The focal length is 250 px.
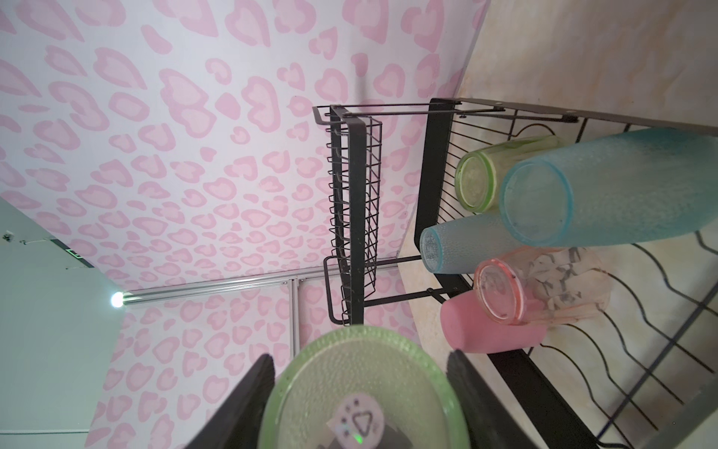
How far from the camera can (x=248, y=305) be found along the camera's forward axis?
883 mm

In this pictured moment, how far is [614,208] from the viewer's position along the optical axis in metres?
0.151

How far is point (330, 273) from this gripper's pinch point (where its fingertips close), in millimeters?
868

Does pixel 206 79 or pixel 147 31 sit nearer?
pixel 147 31

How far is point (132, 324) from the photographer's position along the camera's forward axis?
817mm

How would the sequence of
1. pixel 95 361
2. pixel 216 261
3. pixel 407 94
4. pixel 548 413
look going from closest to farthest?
pixel 548 413, pixel 407 94, pixel 216 261, pixel 95 361

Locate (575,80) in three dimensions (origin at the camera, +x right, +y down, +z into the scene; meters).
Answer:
(0.235, -0.145, 0.268)

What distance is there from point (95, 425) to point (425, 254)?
38.86 inches

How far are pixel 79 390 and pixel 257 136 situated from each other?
7.314 feet

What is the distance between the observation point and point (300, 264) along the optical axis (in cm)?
92.1

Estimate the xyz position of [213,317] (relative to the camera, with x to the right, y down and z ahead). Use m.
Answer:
(-0.485, 0.290, 0.852)

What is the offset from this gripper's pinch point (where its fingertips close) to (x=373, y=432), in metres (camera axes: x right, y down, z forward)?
(0.004, 0.000, -0.029)

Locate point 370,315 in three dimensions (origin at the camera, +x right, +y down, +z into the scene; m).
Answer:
(0.052, 0.302, 0.899)

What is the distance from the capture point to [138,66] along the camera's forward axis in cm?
40.1

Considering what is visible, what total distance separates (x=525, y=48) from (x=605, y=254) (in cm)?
25.3

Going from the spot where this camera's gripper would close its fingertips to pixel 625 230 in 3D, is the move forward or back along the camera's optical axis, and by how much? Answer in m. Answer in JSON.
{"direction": "forward", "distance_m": 0.064}

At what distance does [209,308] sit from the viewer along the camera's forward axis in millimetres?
865

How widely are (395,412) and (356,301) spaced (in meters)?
0.266

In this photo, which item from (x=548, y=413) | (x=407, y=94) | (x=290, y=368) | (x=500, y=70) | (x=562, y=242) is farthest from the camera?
(x=407, y=94)

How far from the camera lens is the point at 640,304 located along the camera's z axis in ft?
0.702

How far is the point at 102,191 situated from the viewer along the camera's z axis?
0.563 metres

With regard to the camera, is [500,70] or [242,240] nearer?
[500,70]

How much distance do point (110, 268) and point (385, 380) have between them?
1.013 metres

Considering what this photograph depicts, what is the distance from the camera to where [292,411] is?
7.0 centimetres

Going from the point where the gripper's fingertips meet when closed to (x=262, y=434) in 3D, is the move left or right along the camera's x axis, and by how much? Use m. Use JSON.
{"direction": "left", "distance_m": 0.026}

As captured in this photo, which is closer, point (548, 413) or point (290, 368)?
point (290, 368)

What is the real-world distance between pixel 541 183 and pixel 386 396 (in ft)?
0.538
